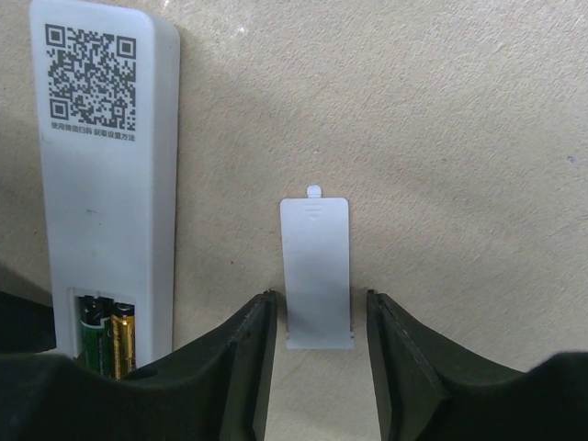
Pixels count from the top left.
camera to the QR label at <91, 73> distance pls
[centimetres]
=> 11.1
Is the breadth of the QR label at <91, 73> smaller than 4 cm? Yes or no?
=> yes
